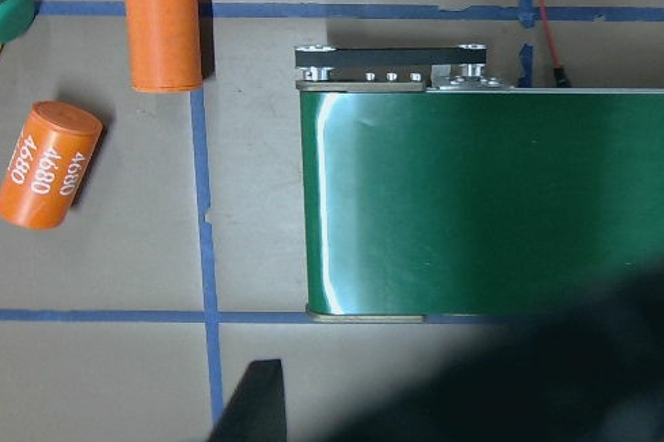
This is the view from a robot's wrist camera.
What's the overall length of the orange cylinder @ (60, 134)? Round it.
9 centimeters
